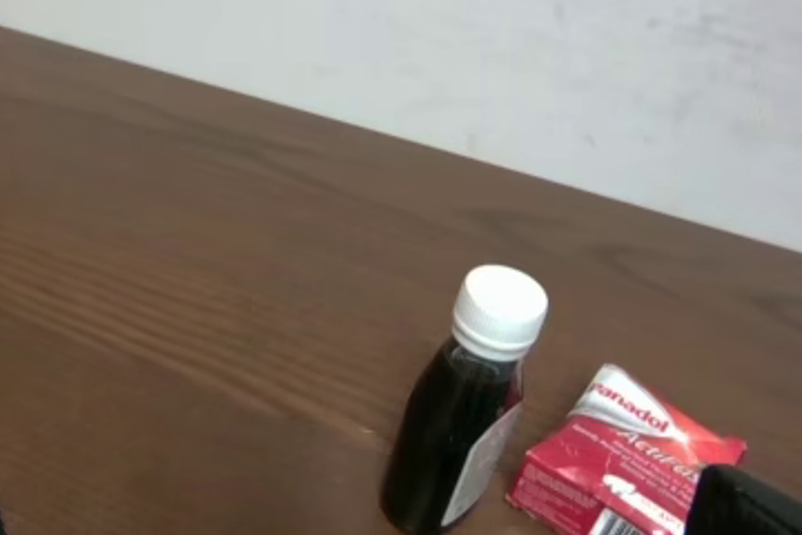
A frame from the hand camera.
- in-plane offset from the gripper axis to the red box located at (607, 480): right by 112 mm / down by 135 mm
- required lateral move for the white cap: right
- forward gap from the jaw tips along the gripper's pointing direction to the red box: 146 mm
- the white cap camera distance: 239 mm
